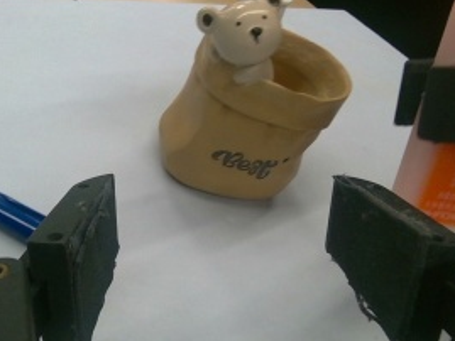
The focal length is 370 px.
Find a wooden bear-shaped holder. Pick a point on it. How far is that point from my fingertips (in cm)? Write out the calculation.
Where the fingertips would meet: at (218, 202), depth ≈ 11.2 cm
Wooden bear-shaped holder: at (264, 93), depth ≈ 16.1 cm
Forward = object depth − fingertip depth = 16.1 − 11.2 = 4.9 cm
Right of the fingertips ≈ 2.5 cm
Down from the fingertips ≈ -4.7 cm
Total distance = √(forward² + right² + down²) = √(4.9² + 2.5² + (-4.7)²) = 7.2 cm
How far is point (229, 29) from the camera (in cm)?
14.3
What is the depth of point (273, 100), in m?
0.162
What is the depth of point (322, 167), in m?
0.264
